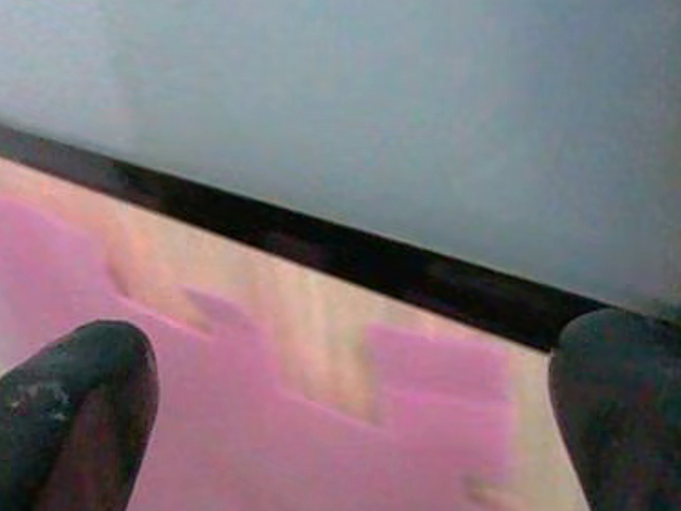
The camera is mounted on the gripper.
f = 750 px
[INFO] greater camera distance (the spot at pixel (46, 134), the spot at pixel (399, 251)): The spot at pixel (46, 134)
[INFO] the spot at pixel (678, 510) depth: 6.9 centimetres
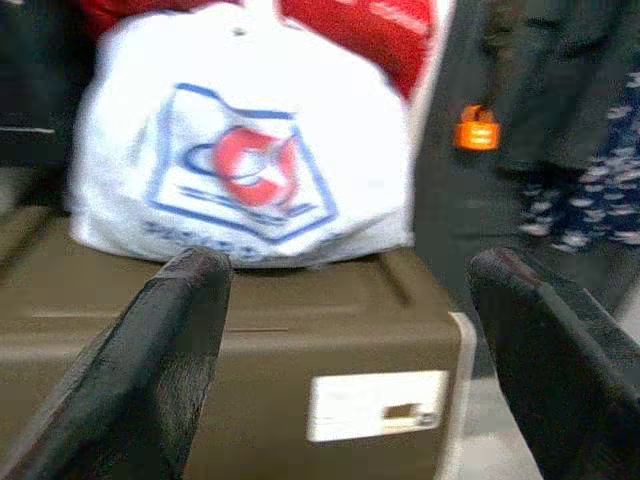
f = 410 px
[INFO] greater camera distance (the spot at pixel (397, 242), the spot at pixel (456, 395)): The spot at pixel (397, 242)
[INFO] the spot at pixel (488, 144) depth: 77.0 centimetres
